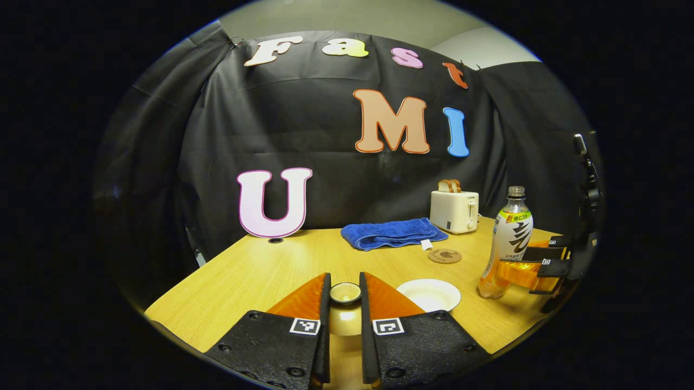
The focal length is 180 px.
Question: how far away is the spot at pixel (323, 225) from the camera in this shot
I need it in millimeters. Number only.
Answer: 685

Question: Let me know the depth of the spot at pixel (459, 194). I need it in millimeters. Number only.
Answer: 512

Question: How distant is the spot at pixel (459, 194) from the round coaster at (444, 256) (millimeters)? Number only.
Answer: 279

